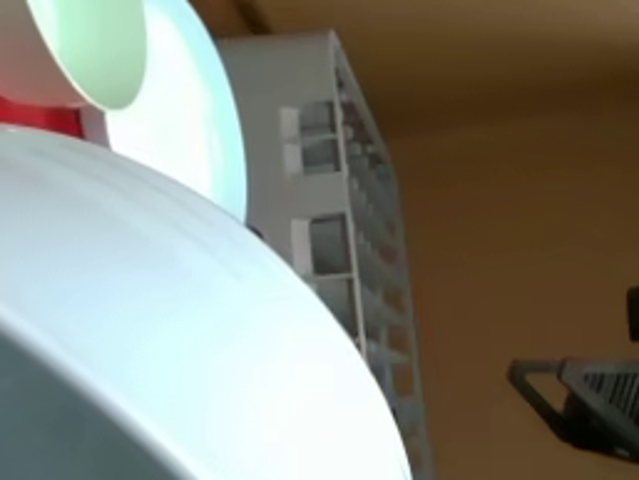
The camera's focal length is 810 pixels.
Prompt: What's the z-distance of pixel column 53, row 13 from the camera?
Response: around 15.6 in

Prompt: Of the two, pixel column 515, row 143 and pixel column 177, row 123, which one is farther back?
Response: pixel column 515, row 143

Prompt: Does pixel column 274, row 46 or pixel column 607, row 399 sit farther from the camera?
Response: pixel column 274, row 46

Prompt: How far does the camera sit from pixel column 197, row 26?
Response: around 21.7 in

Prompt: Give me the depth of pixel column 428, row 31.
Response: around 35.1 in

